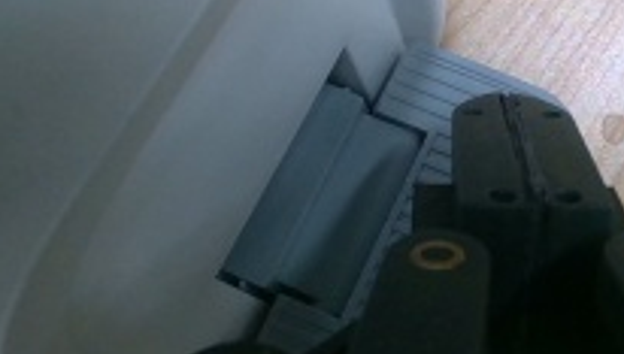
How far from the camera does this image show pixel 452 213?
8.1 cm

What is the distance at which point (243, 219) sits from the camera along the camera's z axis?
0.101 m

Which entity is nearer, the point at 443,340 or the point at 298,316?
the point at 443,340

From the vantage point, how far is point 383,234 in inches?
3.68

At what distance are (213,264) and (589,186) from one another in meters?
0.049

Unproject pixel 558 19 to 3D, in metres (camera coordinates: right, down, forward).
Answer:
(0.052, -0.033, 0.130)

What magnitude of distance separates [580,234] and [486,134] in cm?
2.1

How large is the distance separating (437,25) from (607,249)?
0.233ft

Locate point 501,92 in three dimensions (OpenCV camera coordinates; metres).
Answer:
(0.032, -0.014, 0.108)

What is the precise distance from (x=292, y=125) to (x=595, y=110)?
0.201ft

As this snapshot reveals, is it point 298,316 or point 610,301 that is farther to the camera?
point 298,316

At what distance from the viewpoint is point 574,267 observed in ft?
0.242

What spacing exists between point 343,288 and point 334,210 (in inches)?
0.45

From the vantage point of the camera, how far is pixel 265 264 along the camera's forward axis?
3.57 inches

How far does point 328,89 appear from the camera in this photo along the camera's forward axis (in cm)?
11.1

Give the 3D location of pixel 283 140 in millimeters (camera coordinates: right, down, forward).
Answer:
(-4, -6, 102)

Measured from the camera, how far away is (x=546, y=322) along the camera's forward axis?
7.6 cm

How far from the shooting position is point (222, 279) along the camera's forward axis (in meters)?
0.094

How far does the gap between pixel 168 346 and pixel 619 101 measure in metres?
0.092

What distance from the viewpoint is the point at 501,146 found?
3.32 inches
